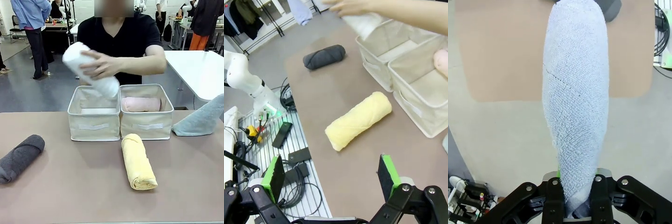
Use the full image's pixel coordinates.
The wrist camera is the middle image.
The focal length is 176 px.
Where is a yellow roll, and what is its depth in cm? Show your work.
Location: (358, 120)
Edge pixels: (329, 141), (387, 98)
Size in pixels = sqrt((387 - 329)^2 + (141 - 98)^2) = 72 px
Real size: about 21.8 cm
Depth = focal length * real size / size in pixels = 176 * 21.8 / 72 = 53.3 cm
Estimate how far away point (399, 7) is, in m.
0.335
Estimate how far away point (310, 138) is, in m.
0.637
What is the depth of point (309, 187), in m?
0.682
